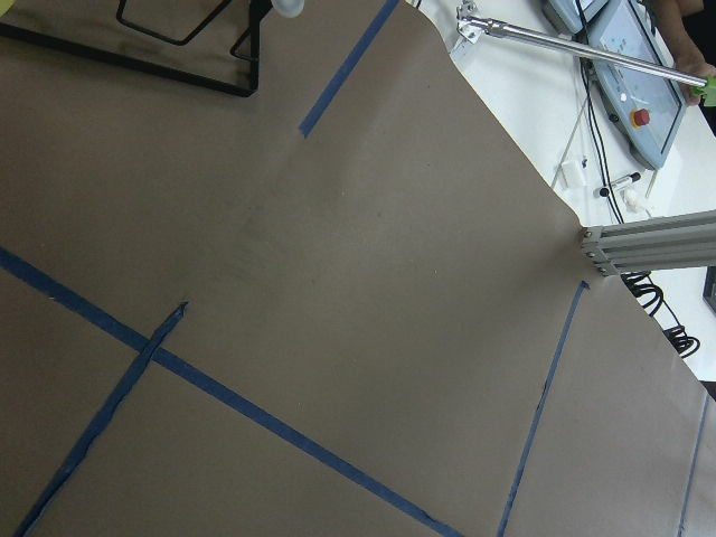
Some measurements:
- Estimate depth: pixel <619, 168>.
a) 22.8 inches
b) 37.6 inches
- b
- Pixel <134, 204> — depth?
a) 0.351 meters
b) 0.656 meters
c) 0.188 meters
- a
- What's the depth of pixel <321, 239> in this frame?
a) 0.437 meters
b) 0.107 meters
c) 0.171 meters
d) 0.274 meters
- a
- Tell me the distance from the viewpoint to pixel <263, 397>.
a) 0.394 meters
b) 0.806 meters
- a
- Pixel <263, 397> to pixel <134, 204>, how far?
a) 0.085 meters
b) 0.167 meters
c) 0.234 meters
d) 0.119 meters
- b
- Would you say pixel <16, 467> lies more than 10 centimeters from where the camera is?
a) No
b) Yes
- b
